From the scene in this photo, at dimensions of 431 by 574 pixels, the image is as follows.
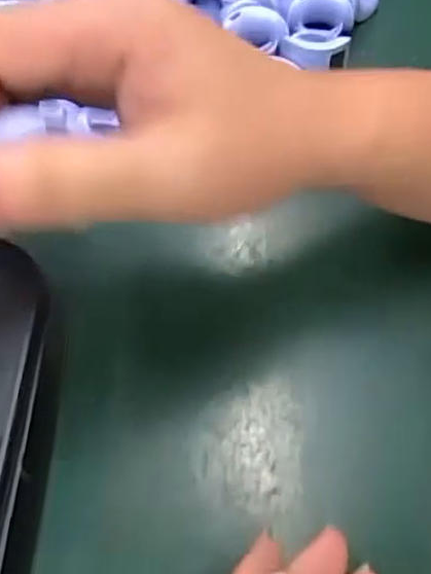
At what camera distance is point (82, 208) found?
0.19 meters

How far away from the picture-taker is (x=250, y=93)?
0.683 feet

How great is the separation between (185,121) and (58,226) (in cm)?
4.6

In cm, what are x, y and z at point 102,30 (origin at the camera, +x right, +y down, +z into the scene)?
(-3.3, -7.4, 19.0)

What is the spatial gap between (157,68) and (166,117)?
15mm

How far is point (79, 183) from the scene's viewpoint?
7.53 inches

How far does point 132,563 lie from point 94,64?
0.34m

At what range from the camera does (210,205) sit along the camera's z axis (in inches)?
8.22

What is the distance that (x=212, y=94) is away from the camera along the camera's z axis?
0.20m

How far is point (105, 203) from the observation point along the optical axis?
0.20 metres

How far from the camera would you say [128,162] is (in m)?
0.19

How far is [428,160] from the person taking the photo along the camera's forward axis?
25.9 centimetres

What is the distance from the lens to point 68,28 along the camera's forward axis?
18.8cm

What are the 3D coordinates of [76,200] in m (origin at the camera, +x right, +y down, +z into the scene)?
(-0.038, -0.025, 0.193)

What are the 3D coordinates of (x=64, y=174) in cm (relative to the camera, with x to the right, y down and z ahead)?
(-4.1, -3.2, 18.9)

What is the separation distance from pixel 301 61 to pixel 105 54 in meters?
0.20

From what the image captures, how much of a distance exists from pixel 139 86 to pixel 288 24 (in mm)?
218
